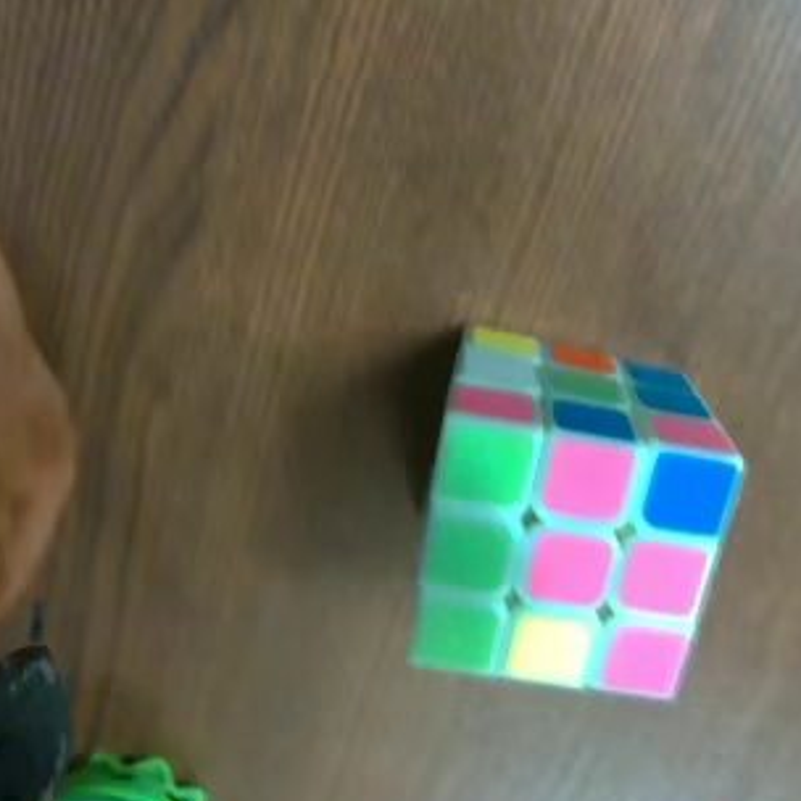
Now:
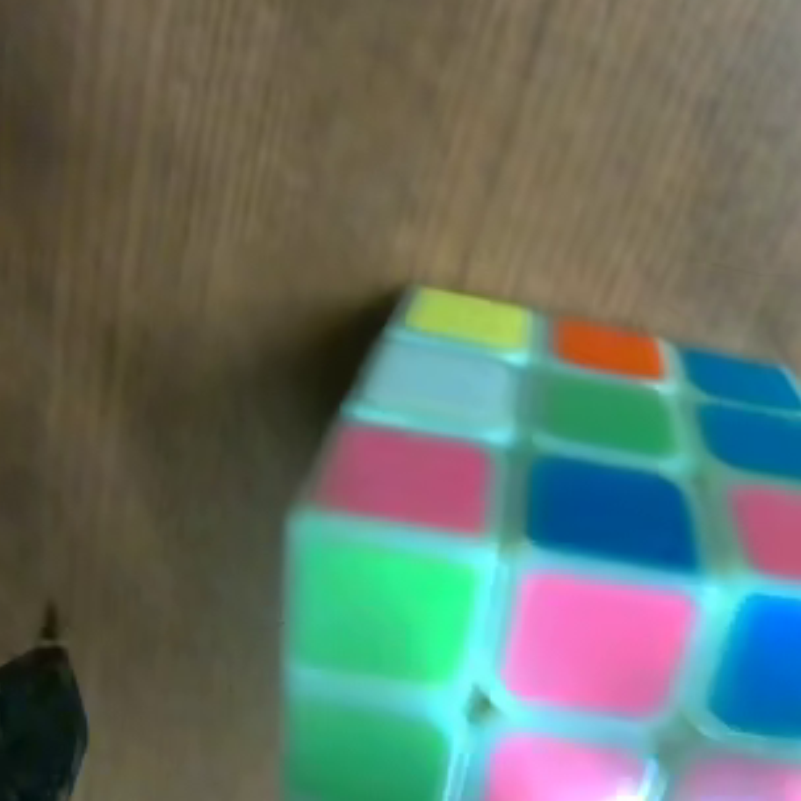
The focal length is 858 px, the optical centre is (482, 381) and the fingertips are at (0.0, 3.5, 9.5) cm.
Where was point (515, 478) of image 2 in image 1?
[545, 406]
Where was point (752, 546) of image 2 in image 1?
[661, 434]
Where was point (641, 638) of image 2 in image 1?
[610, 473]
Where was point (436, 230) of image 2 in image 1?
[483, 293]
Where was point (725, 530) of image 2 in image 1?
[648, 429]
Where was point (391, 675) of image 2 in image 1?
[487, 500]
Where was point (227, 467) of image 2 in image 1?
[342, 443]
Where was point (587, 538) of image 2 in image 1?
[583, 427]
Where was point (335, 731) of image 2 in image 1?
[455, 534]
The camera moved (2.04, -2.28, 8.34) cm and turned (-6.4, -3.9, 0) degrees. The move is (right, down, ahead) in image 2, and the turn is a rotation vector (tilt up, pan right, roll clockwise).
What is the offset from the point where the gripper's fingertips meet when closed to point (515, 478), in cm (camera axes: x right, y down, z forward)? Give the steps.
In image 1: (545, 406)
Lens distortion: small
With the camera's turn undone = (545, 406) rotated by (6.4, 3.9, 0) degrees = (604, 310)
Disparity in y = 310 - 478 = -168 px
Pixels from centre = 310 - 381 = -71 px
Depth = (focal length * move down - pixels from centre * move ahead) / disparity = (858 * (-2.28) - (-71) * 8.34) / (-168) = (-1956.24 - (-592.14)) / (-168) = -1364.1 / (-168) = 8.1 cm
Right of the camera = (x - centre x) * depth / focal length = (515 - 482) * 8.1 / 858 = 0.3 cm
Down from the camera = (y - centre y) * depth / focal length = (478 - 381) * 8.1 / 858 = 0.9 cm
Offset = (right, down, depth) - fingertips = (0.3, 0.9, 8.1) - (0.0, 3.5, 9.5) = (0.3, -2.6, -1.4) cm
Between the fingers? no
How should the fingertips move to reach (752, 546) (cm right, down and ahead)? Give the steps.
In image 1: (661, 434)
Lens distortion: small
With the camera's turn undone = (661, 434) rotated by (6.4, 3.9, 0) degrees = (723, 338)
Disparity in y = 338 - 546 = -208 px
Pixels from centre = 338 - 381 = -43 px
Depth = (focal length * move down - pixels from centre * move ahead) / disparity = (858 * (-2.28) - (-43) * 8.34) / (-208) = (-1956.24 - (-358.62)) / (-208) = -1597.62 / (-208) = 7.7 cm
Right of the camera = (x - centre x) * depth / focal length = (752 - 482) * 7.7 / 858 = 2.4 cm
Down from the camera = (y - centre y) * depth / focal length = (546 - 381) * 7.7 / 858 = 1.5 cm
Offset = (right, down, depth) - fingertips = (2.4, 1.5, 7.7) - (0.0, 3.5, 9.5) = (2.4, -2.0, -1.8) cm
Between the fingers? no
